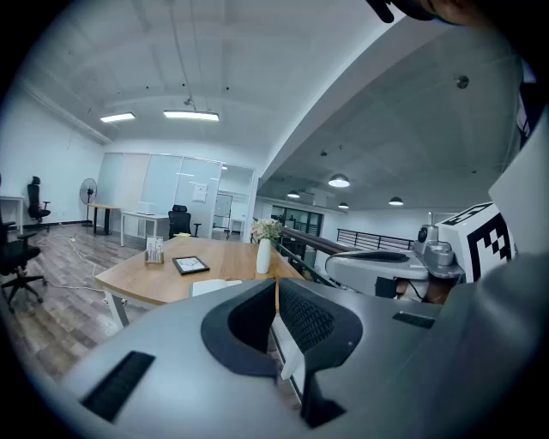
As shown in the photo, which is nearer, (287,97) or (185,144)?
(287,97)

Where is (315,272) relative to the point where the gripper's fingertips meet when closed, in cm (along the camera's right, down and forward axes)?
(25.6, 31.2, 68.9)

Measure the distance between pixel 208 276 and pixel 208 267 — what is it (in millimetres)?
89

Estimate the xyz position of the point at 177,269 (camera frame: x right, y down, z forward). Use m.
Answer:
(-0.496, 0.269, 0.544)

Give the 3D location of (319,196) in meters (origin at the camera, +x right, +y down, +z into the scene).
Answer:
(2.148, -0.996, 6.071)

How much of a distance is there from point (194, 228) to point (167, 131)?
3123 mm

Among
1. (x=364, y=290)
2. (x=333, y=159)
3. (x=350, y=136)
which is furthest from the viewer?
(x=333, y=159)

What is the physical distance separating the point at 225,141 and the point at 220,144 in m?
0.19

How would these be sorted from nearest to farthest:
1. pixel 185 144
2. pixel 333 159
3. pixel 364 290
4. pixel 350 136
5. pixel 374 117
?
pixel 364 290 → pixel 374 117 → pixel 350 136 → pixel 185 144 → pixel 333 159

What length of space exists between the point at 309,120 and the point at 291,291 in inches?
65.61

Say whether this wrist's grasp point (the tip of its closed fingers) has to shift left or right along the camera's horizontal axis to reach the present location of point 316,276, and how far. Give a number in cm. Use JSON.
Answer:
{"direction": "right", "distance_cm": 26.0}

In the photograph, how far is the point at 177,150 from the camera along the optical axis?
297.1 cm

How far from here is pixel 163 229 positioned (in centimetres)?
241.5

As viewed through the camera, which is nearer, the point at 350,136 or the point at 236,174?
the point at 350,136

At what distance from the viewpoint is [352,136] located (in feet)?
8.45

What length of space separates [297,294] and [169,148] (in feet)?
15.29

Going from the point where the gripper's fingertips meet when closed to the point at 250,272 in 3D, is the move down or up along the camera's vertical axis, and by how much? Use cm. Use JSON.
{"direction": "down", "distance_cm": 26.5}

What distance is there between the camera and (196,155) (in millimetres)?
3176

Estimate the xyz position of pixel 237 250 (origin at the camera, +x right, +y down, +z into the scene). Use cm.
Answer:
(-32.7, 28.9, 106.9)

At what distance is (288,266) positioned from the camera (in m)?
0.89

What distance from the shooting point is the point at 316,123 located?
1249 millimetres

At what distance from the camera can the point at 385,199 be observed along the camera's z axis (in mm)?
4225

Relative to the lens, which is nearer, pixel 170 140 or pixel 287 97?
pixel 287 97

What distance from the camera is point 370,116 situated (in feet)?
5.98

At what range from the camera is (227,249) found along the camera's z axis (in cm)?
104.6

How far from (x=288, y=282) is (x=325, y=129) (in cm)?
350.5

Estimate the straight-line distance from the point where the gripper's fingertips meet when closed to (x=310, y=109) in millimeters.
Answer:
1559
